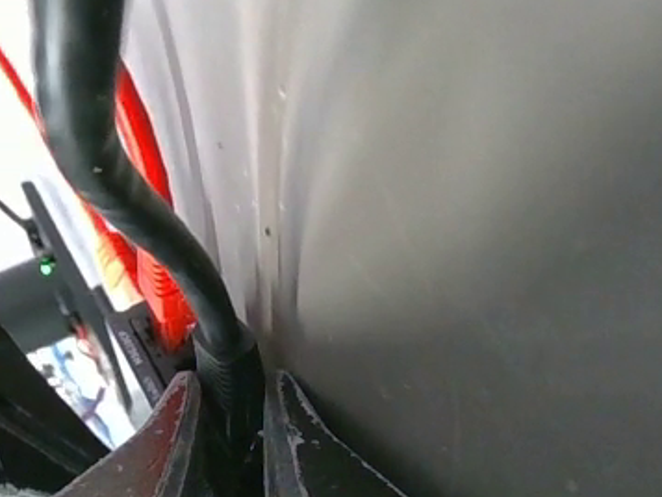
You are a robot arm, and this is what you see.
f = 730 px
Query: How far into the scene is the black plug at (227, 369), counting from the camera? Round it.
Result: 13 cm.
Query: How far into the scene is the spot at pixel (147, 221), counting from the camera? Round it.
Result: 9 cm.
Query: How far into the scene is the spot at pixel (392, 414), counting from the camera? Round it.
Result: 10 cm.
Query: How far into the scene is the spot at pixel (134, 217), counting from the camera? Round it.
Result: 9 cm.
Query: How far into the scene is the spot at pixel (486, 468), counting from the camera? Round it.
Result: 9 cm.
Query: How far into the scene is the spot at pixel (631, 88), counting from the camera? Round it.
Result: 5 cm.
